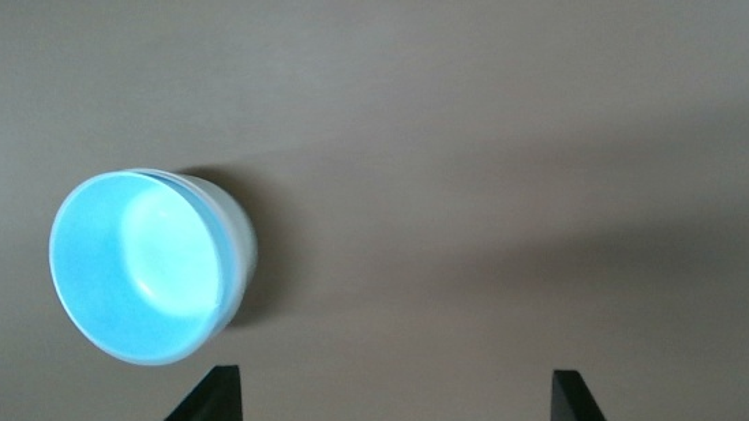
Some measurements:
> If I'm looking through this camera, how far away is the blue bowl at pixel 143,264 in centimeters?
Approximately 35.2 cm
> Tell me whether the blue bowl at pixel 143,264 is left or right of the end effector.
Left
